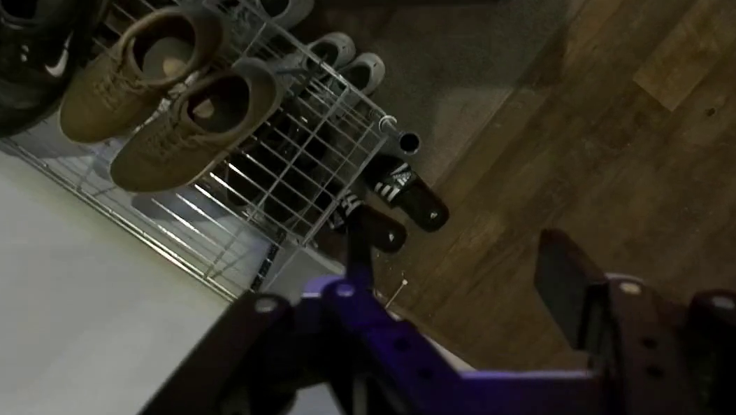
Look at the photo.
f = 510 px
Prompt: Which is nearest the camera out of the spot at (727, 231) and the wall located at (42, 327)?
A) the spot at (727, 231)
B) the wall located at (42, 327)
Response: B) the wall located at (42, 327)

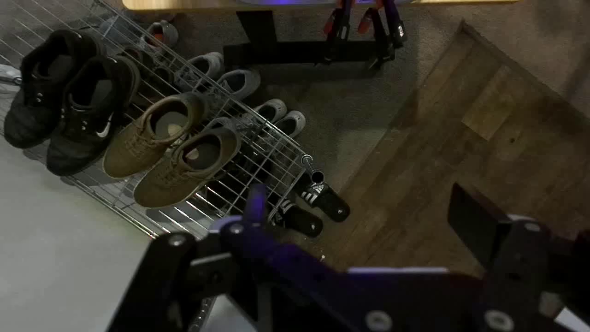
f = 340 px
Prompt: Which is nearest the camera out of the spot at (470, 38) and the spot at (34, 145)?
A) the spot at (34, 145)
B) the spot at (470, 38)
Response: A) the spot at (34, 145)

